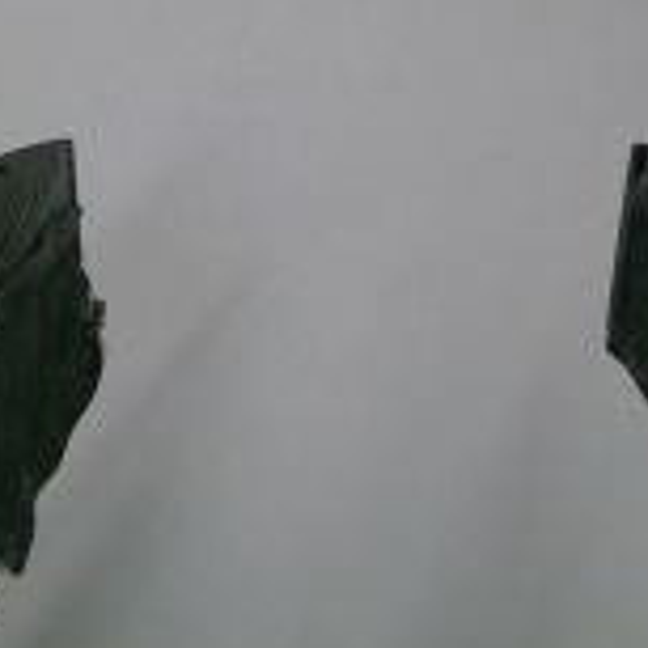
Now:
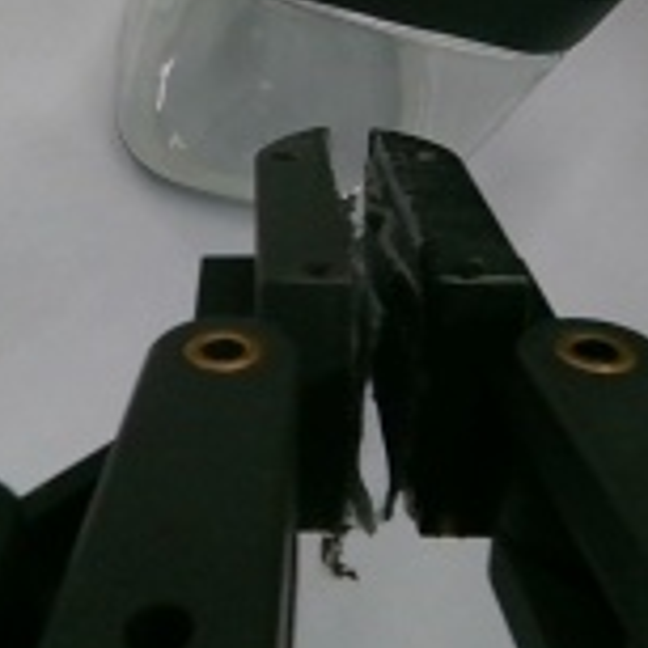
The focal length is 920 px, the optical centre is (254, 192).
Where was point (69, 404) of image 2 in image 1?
out of view
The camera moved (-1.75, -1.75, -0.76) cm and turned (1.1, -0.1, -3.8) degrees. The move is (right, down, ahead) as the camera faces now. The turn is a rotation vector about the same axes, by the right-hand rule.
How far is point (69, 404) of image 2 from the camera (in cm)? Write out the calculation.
Match in image 1: out of view, so can't triangulate
Depth by eye ≈ 16.5 cm
